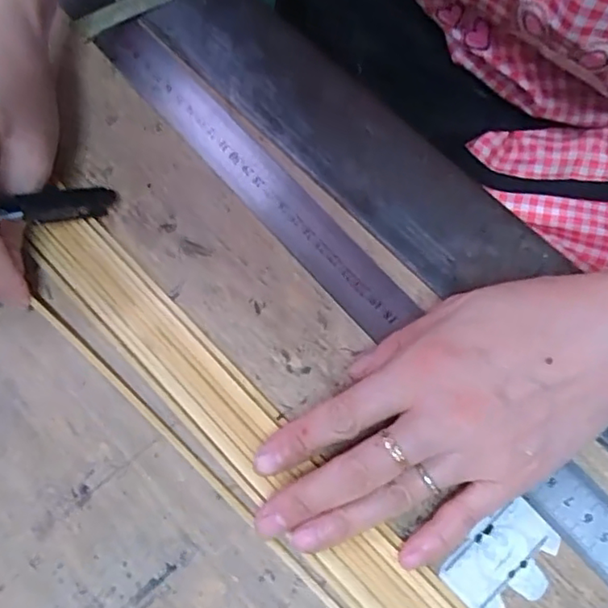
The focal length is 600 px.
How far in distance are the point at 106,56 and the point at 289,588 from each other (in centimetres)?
29.9

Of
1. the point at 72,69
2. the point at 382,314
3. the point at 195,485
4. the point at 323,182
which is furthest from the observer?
the point at 72,69

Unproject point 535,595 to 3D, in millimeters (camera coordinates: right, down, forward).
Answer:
(94, 118, 227)

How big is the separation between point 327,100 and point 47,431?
21.8 cm

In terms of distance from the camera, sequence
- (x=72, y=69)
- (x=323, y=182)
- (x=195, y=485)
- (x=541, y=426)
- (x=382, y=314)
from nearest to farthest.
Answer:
(x=541, y=426) < (x=195, y=485) < (x=382, y=314) < (x=323, y=182) < (x=72, y=69)

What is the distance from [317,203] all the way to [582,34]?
5.44 inches

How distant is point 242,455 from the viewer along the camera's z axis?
0.258 metres

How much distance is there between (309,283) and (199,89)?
0.131 meters

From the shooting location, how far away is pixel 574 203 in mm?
371

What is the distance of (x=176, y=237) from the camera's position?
30.6 centimetres

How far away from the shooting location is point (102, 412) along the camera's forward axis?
0.893 ft

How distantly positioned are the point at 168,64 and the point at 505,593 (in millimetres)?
319

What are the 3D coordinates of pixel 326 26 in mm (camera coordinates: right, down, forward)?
(15, -169, 376)

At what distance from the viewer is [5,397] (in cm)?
27.6

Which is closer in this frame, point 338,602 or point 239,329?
point 338,602

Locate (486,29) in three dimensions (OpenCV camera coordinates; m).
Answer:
(0.097, -0.144, 0.317)

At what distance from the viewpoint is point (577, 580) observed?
0.227 metres

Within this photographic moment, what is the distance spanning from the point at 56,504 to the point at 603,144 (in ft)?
1.171

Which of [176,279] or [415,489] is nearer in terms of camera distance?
[415,489]

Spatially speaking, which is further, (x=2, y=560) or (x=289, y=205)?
(x=289, y=205)

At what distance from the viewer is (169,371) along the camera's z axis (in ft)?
0.902

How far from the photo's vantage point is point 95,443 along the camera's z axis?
10.47 inches

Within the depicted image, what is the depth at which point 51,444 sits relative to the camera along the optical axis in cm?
26.7
